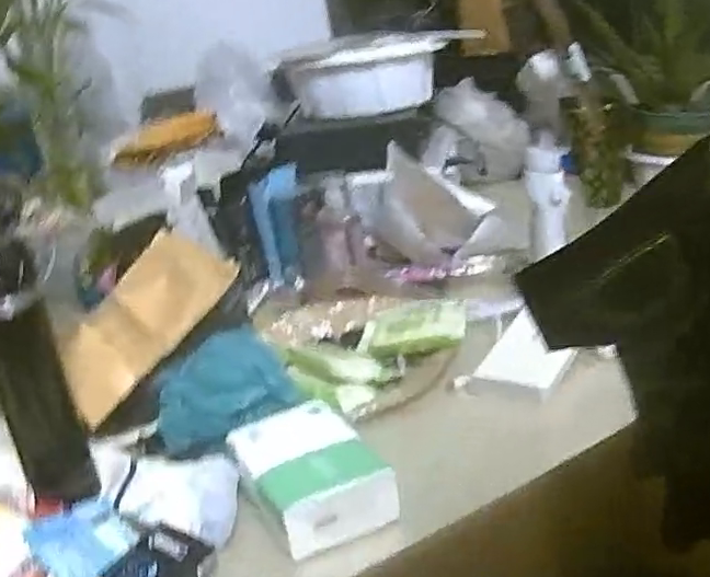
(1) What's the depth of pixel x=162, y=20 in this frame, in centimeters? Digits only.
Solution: 169.7
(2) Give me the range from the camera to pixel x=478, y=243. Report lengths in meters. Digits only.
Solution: 1.002
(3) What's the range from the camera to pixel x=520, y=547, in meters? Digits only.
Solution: 0.329
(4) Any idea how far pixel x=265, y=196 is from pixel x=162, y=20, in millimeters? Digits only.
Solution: 859
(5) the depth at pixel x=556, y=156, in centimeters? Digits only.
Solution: 82.2
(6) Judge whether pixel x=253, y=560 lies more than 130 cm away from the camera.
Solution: No
